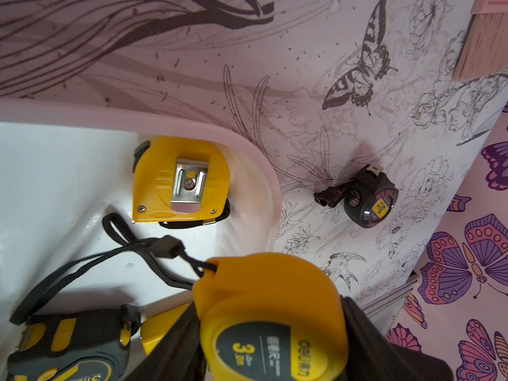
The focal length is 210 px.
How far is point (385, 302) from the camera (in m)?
0.51
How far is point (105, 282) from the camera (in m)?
0.16
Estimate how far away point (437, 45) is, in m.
0.22
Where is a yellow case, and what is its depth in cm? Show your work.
Pixel: (266, 292)
Edges: (198, 317), (344, 317)
Size in the image = 344 - 198 = 146 px
Actual size ≈ 4.9 cm
Depth = focal length * actual size / size in the image = 210 * 4.9 / 146 = 7.0 cm
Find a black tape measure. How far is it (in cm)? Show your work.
Pixel: (370, 192)
Edges: (348, 180), (373, 226)
Size in the image = sqrt((373 - 348)^2 + (226 - 180)^2) = 52 px
Actual size ≈ 5.7 cm
Depth = focal length * actual size / size in the image = 210 * 5.7 / 52 = 23.0 cm
